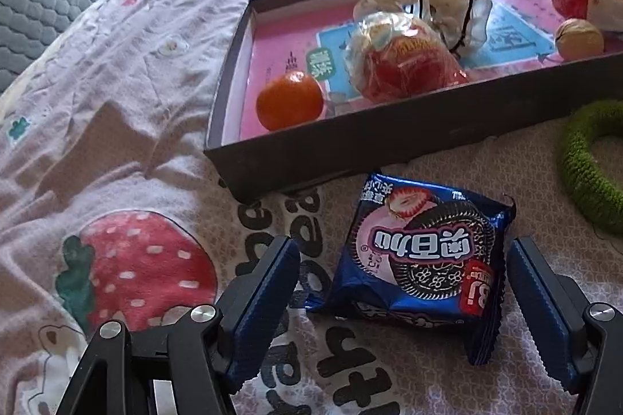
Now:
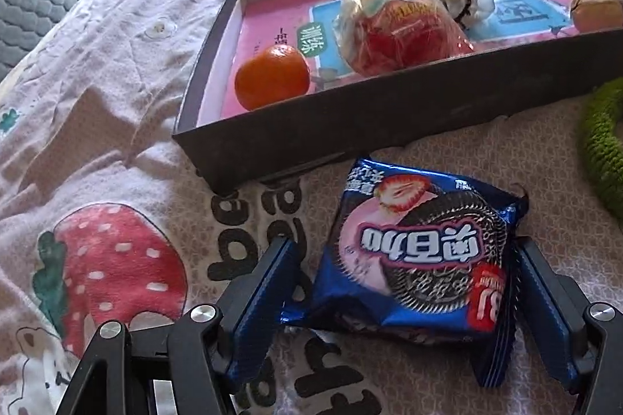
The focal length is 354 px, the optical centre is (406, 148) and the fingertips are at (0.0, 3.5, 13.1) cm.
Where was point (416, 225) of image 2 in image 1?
[419, 229]
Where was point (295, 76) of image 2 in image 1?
[311, 101]
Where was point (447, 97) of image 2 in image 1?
[445, 121]
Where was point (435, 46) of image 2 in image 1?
[434, 77]
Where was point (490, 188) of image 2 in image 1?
[482, 198]
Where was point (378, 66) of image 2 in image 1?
[385, 94]
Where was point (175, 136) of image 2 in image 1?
[205, 152]
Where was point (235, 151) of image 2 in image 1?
[257, 166]
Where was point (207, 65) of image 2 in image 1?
[227, 87]
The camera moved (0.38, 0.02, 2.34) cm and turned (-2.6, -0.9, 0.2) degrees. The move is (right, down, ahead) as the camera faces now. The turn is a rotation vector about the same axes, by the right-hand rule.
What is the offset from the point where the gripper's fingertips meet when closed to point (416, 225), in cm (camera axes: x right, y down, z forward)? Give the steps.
In image 1: (419, 229)
Lens distortion: small
Corrected for the turn = (419, 229) rotated by (2.6, 0.9, -0.2) degrees = (425, 212)
Parallax in y = 212 - 225 = -13 px
Pixels from centre = 212 - 148 = 64 px
Depth = (focal length · move down - pixels from centre · move ahead) / parallax = (354 · 0.02 - 64 · 2.34) / (-13) = (7.08 - 149.76) / (-13) = -142.68 / (-13) = 11.0 cm
Right of the camera = (x - centre x) · depth / focal length = (416 - 406) · 11.0 / 354 = 0.3 cm
Down from the camera = (y - centre y) · depth / focal length = (225 - 148) · 11.0 / 354 = 2.4 cm
From the fingertips = (right, down, depth) - fingertips = (0.3, 2.4, 11.0) - (0.0, 3.5, 13.1) = (0.3, -1.1, -2.1) cm
Would closing now pinch that exact spot? maybe
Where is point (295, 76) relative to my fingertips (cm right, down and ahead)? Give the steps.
In image 1: (311, 101)
Lens distortion: too large to triangulate
Depth by eye ≈ 15.3 cm
Right of the camera ≈ -5.1 cm
Down from the camera ≈ -3.3 cm
From the fingertips = (right, down, depth) - fingertips = (-5.1, -3.3, 15.3) - (0.0, 3.5, 13.1) = (-5.1, -6.8, 2.2) cm
Would closing now pinch that exact spot? no
